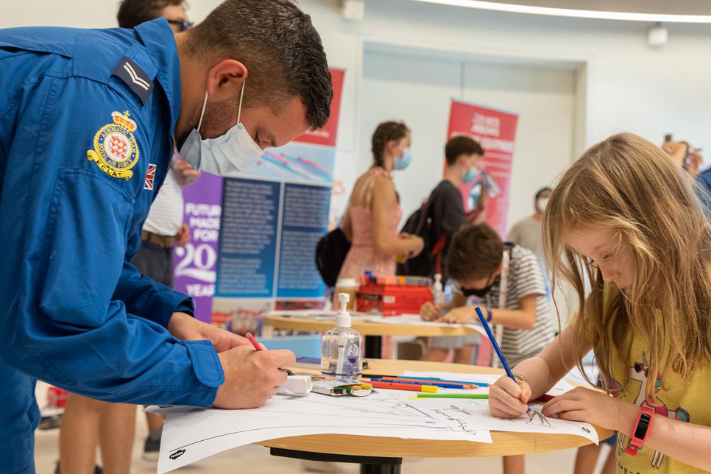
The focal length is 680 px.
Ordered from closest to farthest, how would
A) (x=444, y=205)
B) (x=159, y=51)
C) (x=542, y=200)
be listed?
(x=159, y=51), (x=444, y=205), (x=542, y=200)

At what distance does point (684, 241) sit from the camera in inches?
43.7

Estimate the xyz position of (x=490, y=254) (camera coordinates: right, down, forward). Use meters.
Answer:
(0.55, 0.07, 2.73)

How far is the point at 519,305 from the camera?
2780 mm

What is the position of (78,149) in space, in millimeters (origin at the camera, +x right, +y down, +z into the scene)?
(-336, -107, 828)

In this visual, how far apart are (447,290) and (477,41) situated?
10.2 feet

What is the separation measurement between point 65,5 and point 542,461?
3.94 m

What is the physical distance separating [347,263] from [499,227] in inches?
126

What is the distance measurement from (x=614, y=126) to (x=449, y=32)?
186 cm

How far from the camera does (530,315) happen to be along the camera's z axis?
268 cm

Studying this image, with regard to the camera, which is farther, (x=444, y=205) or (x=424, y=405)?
(x=444, y=205)

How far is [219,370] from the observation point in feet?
3.20

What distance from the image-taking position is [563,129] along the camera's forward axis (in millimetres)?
6852

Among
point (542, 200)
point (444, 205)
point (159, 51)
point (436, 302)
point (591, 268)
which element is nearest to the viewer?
point (159, 51)

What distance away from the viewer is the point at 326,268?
373 centimetres

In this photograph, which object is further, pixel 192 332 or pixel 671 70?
pixel 671 70

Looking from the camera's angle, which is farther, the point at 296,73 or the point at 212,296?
the point at 212,296

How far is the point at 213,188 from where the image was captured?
4514mm

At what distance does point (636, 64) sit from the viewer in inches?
258

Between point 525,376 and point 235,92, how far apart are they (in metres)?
0.75

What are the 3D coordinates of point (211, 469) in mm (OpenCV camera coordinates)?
(-681, 1100, 3217)

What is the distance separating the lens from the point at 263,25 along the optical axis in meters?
1.12

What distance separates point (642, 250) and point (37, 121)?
90 cm
